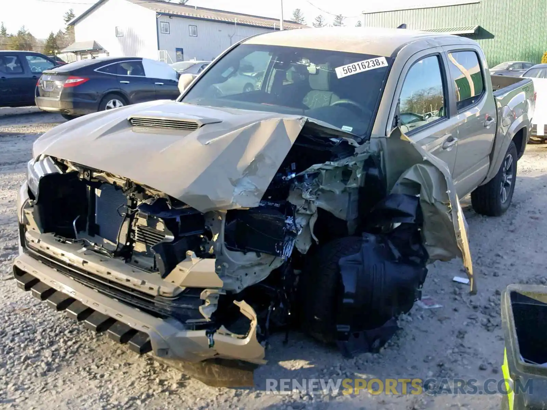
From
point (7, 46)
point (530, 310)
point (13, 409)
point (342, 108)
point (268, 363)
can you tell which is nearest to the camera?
point (530, 310)

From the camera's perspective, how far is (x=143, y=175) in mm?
2648

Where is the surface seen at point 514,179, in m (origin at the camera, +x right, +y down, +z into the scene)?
(2.88, -0.31, 6.37)

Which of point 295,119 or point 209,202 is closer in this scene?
point 209,202

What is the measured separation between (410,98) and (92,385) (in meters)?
2.94

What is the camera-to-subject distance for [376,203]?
3.45 meters

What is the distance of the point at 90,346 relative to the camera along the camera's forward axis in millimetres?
3322

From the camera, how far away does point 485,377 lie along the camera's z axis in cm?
316

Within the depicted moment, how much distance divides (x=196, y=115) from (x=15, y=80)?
39.3 feet

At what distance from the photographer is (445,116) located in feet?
14.6

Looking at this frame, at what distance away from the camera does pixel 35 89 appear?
13469mm

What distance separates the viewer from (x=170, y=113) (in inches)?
133

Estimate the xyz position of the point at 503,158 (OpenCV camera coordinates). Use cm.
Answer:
(245, -50, 568)

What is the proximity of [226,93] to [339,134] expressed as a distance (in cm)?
141

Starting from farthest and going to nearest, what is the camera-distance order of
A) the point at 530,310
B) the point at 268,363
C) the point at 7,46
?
the point at 7,46
the point at 268,363
the point at 530,310

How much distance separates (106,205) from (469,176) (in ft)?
10.8

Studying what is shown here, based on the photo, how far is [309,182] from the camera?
3.08m

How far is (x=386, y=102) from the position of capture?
12.2 feet

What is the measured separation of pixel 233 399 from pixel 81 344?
1104mm

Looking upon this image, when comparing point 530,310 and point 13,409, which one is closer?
point 530,310

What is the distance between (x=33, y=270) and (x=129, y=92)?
929 cm

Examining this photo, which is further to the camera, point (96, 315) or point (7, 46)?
point (7, 46)

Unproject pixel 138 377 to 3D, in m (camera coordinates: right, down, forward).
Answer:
(-0.77, 0.99, 3.04)
